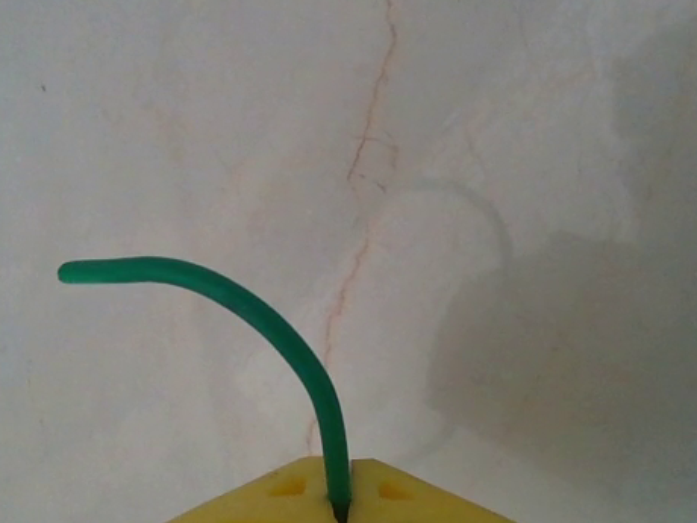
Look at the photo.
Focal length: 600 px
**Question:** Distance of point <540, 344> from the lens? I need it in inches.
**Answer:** 3.7

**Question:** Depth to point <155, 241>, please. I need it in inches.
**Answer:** 5.1

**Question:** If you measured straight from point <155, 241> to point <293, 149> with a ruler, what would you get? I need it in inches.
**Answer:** 1.7

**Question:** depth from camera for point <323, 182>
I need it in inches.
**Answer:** 4.2

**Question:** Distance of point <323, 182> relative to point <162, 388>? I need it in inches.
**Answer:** 2.7

